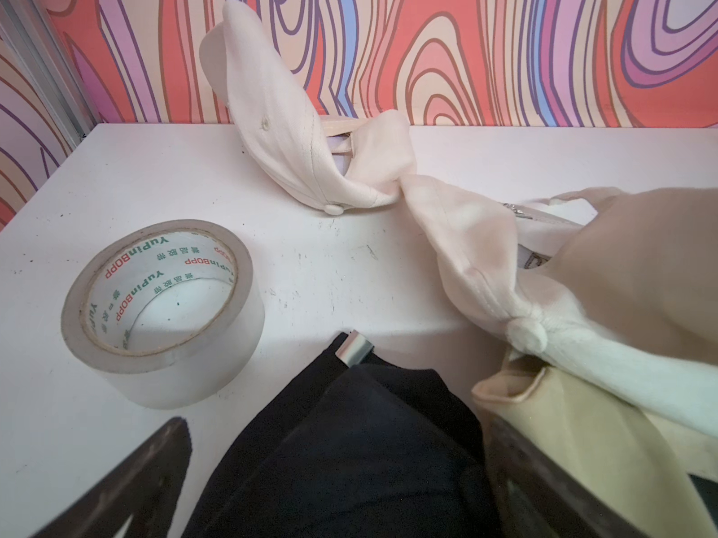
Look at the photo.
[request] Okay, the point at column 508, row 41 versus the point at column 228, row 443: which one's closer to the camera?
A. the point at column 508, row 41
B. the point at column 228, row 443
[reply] B
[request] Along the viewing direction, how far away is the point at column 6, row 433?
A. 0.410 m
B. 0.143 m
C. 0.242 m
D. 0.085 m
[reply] B
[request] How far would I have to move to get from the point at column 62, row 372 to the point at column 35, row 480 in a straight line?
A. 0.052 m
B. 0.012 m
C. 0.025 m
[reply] A
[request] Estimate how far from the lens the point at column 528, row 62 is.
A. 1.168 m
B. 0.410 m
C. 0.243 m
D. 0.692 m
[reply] B
